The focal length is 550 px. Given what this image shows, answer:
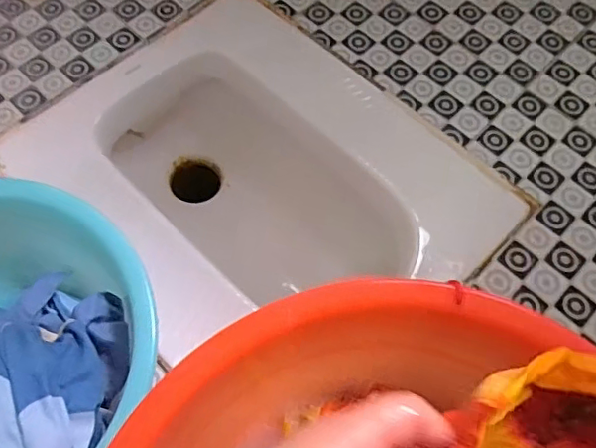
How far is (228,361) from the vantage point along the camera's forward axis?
0.407 m

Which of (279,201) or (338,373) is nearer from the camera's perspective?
(338,373)

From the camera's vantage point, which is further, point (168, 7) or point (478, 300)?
point (168, 7)

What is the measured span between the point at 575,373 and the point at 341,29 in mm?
522

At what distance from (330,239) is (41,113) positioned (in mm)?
392

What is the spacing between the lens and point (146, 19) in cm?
75.1

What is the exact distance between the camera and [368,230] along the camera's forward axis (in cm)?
67.8

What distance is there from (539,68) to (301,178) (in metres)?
0.335

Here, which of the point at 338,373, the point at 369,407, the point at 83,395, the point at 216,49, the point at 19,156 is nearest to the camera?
the point at 369,407

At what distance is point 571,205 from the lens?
630 millimetres

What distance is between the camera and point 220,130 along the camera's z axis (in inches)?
31.85

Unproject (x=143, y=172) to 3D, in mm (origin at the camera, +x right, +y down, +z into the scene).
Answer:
(-222, -74, 787)

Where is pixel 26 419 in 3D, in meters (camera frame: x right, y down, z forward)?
(-0.198, 0.142, 0.397)

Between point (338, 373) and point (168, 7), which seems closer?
point (338, 373)

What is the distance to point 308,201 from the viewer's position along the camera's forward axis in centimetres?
72.6

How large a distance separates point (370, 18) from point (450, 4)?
0.373ft

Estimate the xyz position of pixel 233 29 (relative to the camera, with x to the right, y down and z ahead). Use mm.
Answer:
(-87, -262, 745)

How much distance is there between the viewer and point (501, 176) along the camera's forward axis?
64.9cm

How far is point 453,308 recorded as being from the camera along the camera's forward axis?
433mm

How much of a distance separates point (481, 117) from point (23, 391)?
1.872 ft

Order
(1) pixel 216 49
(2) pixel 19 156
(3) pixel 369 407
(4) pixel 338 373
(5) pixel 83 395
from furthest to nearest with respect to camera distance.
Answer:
(1) pixel 216 49 → (2) pixel 19 156 → (4) pixel 338 373 → (5) pixel 83 395 → (3) pixel 369 407

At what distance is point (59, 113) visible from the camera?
2.230ft

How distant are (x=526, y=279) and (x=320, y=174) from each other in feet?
0.908
